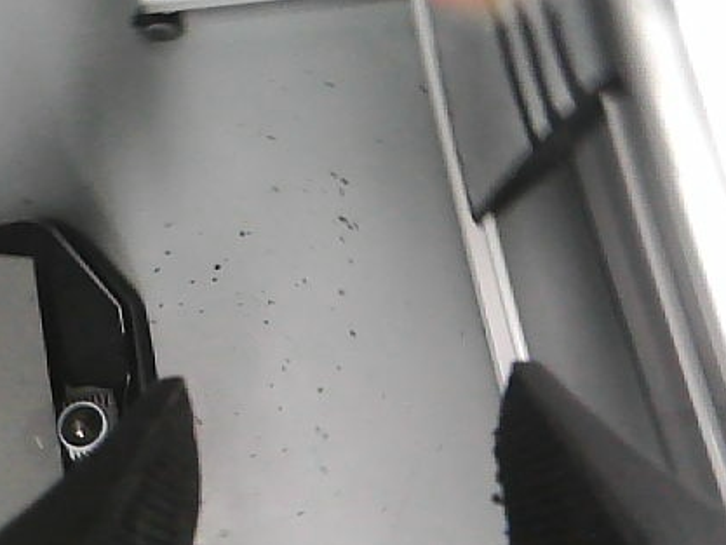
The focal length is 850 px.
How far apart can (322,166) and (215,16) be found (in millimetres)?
264

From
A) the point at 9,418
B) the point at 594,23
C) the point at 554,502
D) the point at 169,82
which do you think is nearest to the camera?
the point at 554,502

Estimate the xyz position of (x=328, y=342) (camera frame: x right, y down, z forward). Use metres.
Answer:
(-0.045, 0.089, 1.100)

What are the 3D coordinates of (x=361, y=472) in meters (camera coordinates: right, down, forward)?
(-0.002, 0.244, 1.073)

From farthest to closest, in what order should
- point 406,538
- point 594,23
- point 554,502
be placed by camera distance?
point 406,538, point 594,23, point 554,502

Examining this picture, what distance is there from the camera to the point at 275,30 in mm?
1172

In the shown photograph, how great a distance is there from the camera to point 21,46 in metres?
1.130

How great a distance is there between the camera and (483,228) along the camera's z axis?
71.6 cm

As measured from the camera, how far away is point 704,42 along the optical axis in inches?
12.44

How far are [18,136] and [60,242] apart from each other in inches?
8.60

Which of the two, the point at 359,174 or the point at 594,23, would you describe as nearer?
the point at 594,23

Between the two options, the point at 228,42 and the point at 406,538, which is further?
the point at 228,42

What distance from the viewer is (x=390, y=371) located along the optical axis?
1.102 m

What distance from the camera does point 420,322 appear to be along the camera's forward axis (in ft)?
3.666

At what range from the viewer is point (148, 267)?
3.582 ft

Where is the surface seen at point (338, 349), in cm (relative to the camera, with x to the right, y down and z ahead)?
(-3.1, 9.7, 110.0)

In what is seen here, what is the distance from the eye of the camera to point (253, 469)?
3.478 feet

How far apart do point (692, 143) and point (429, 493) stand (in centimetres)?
82.3

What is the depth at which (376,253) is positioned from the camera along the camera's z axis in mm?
1129

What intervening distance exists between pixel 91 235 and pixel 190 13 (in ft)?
1.117

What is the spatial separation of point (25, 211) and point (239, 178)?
10.79 inches

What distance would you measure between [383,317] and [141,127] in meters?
0.410

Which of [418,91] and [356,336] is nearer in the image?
[356,336]
